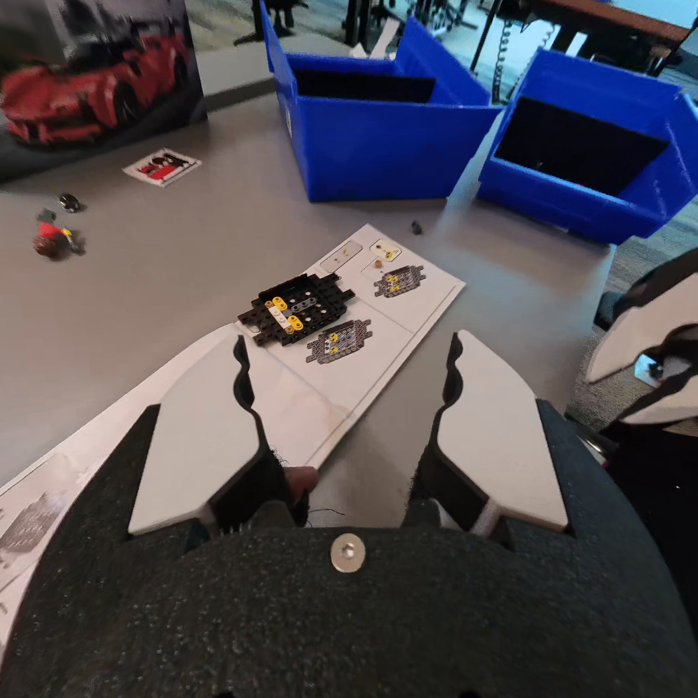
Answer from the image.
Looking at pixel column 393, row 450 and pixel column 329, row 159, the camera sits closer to pixel column 393, row 450.
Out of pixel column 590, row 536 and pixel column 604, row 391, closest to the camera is pixel column 590, row 536.
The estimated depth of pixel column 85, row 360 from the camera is 21.0 cm.
